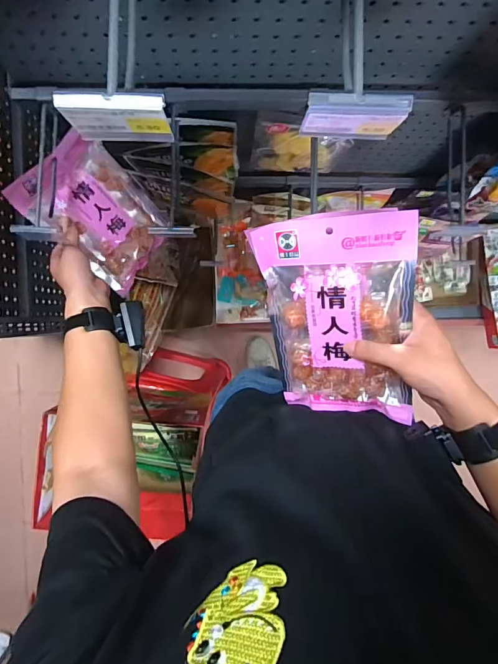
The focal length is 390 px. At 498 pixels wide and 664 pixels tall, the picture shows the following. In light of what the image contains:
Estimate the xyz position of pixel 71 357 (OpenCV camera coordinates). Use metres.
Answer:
(-0.226, 0.033, 0.495)

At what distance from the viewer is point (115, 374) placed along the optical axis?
0.514 metres

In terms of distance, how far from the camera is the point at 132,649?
25.3cm

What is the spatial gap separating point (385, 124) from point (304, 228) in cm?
17.1

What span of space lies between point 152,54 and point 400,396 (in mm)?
532

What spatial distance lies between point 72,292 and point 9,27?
0.314 m

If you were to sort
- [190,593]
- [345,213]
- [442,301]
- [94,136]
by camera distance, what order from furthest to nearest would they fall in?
[442,301] > [345,213] > [190,593] > [94,136]

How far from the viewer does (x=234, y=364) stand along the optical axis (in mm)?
1518

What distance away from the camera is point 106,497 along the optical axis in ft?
1.289

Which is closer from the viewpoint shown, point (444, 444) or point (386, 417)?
point (444, 444)

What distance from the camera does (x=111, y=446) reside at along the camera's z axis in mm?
453

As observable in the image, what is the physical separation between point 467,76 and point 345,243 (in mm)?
360

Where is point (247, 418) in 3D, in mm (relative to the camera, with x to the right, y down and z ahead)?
(-2, 122, 550)

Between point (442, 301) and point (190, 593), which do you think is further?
point (442, 301)

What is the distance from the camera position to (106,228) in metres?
0.643

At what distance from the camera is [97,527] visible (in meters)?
0.337

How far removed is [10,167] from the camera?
694mm

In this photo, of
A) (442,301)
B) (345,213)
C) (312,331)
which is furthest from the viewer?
(442,301)

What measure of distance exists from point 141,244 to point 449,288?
104.6 cm

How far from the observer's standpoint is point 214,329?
149.6 centimetres

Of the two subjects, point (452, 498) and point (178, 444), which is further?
point (178, 444)

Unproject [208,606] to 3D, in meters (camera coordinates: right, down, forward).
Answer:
(-0.029, 0.195, 0.276)

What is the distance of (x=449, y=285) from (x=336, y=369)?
100.2cm
